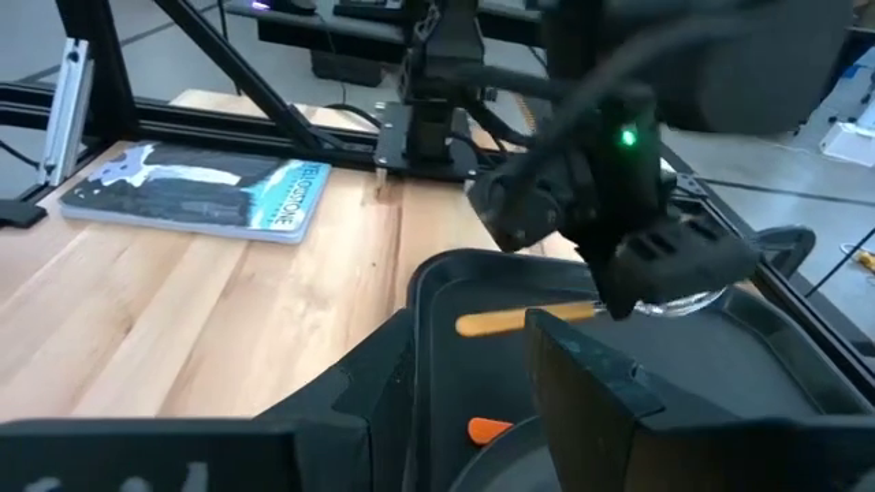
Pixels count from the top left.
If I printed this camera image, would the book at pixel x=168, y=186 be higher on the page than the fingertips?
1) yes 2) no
1)
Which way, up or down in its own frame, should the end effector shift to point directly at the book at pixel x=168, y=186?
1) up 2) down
2)
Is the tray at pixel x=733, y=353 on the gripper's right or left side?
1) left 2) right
2)
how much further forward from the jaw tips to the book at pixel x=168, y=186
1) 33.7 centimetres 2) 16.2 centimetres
1)
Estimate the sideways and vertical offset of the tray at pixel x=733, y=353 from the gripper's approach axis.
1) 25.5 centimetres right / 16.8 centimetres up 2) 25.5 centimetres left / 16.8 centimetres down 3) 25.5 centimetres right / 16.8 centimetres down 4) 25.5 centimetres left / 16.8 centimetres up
3)
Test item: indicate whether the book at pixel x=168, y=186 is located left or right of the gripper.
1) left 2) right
1)
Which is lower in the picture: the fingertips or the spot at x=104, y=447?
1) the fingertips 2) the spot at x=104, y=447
2)
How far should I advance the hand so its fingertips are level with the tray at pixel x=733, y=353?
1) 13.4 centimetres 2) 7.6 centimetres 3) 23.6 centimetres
3)
